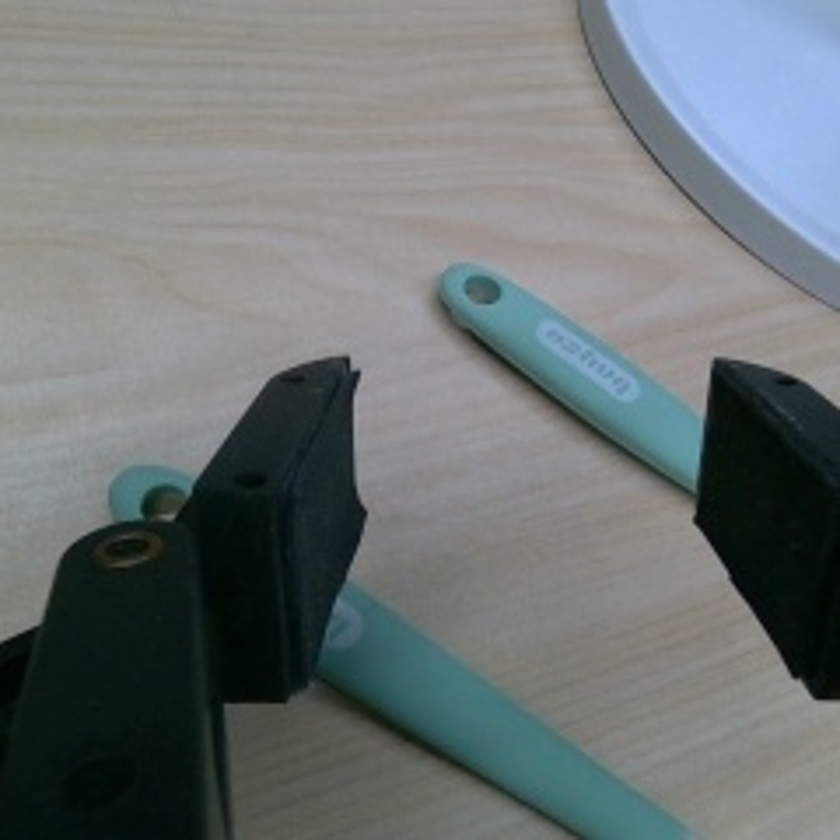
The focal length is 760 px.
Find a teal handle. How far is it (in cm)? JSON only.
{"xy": [558, 355], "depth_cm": 15.4}
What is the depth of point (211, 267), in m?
0.149
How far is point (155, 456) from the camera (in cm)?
12.9
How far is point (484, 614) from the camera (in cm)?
13.3
